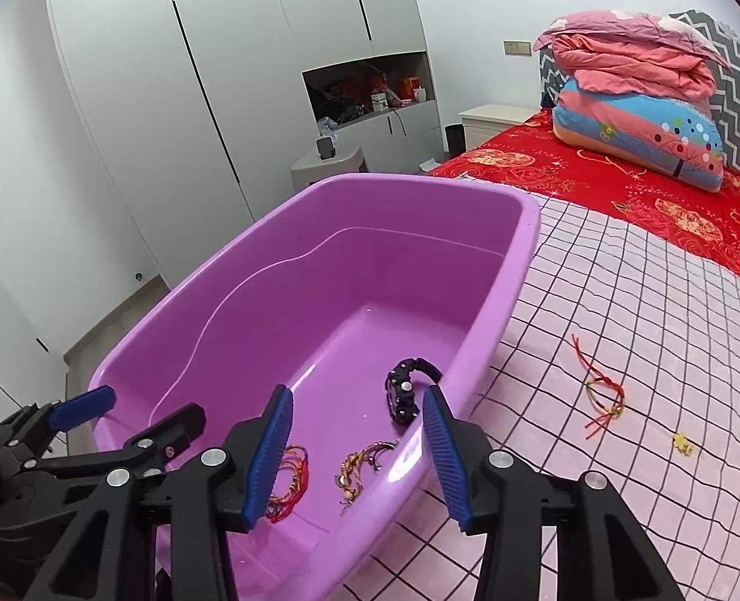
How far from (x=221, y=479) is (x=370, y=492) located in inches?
2.42

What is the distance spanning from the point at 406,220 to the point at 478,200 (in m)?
0.089

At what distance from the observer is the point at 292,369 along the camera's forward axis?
1.263ft

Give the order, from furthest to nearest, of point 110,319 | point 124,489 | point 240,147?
point 110,319 → point 240,147 → point 124,489

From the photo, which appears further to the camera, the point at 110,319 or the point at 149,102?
the point at 110,319

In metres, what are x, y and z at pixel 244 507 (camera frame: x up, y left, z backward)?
(-0.050, 0.030, -0.064)

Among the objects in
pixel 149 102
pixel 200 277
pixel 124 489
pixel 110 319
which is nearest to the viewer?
pixel 124 489

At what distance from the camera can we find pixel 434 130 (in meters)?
2.112

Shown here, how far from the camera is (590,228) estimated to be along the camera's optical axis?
20.33 inches

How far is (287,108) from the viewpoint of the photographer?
53.96 inches

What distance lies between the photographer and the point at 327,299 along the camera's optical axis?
0.410 metres

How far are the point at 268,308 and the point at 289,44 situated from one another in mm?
1544

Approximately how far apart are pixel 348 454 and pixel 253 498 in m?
0.261

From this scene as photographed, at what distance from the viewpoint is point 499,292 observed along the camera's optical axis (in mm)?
175

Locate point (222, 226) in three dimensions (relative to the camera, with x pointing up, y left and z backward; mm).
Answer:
(355, 688, -1418)

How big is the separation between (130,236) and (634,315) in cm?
217.5

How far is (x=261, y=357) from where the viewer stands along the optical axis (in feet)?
1.126

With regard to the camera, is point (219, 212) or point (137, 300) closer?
point (219, 212)

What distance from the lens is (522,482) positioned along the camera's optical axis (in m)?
0.068

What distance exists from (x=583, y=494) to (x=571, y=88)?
114.4 cm

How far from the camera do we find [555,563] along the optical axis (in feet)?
0.590

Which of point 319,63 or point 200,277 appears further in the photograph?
point 319,63

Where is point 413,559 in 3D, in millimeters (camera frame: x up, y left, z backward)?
(-217, -40, -213)
